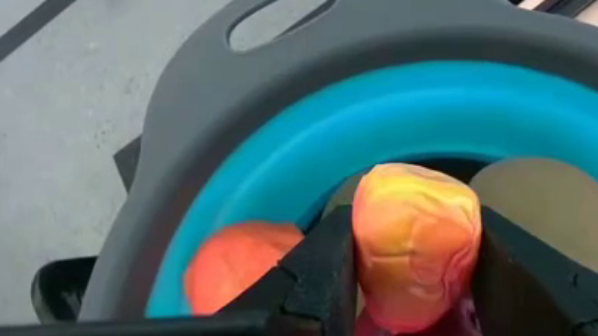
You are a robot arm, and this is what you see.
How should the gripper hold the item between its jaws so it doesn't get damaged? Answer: Gently, with light, even pressure
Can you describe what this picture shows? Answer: Dark gripper jaws hold a rounded orange and yellow item above a blue container with a grey one around it, with another orange item and a pale rounded one nearby.
I'd like the distance from the camera to the orange-yellow fruit near (x=413, y=243). (Unit: centimeters) Round it. Answer: The camera is 9 cm from the orange-yellow fruit near (x=413, y=243).
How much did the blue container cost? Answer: I can't tell the price of the blue container from a photo.
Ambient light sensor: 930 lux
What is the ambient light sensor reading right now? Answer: The ambient light sensor reads 930 lux.
